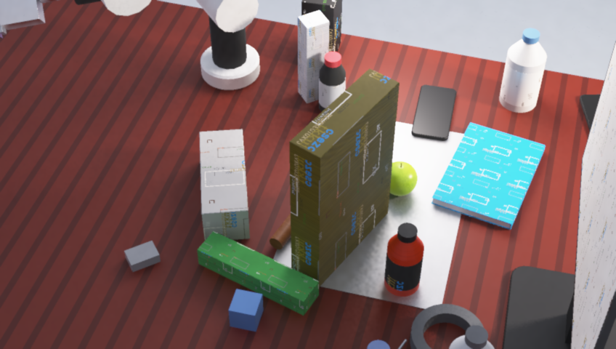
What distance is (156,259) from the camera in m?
1.605

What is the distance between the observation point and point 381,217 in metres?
1.665

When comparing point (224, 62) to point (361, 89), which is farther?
point (224, 62)

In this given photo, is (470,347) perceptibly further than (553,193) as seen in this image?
No

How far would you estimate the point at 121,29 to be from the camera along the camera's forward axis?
203.4 cm

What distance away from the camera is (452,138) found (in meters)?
1.811

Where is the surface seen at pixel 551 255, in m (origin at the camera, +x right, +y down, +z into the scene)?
(0.399, 0.132, 1.623)

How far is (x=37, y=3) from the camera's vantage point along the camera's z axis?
1.520m

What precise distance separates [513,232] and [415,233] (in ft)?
0.822

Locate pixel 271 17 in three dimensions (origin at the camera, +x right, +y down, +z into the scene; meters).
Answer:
(-0.119, -0.511, 3.220)

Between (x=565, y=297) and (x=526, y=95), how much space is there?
438mm

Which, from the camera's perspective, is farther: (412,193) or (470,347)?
(412,193)

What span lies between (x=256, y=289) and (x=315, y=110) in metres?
0.437

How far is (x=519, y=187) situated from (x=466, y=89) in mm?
278

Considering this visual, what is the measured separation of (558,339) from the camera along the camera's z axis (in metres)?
1.497

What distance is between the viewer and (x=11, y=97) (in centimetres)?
188.8

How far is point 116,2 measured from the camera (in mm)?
1505
